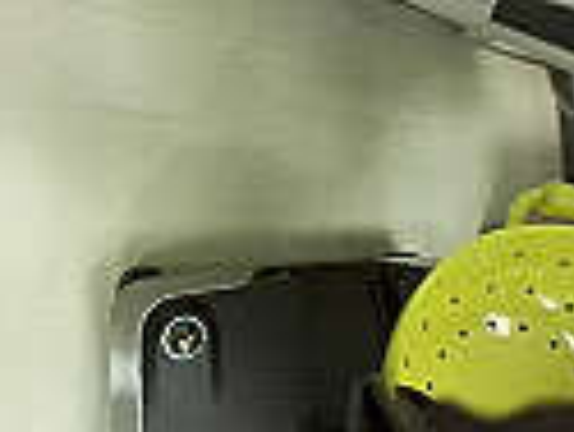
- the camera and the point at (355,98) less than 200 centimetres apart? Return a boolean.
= True
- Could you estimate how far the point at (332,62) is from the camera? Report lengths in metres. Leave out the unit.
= 1.035
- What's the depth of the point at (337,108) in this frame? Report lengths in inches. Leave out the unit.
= 40.4
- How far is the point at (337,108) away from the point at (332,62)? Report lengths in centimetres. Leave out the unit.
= 11.8
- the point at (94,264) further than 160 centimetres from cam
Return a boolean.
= False
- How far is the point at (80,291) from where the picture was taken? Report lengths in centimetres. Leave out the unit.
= 75.3
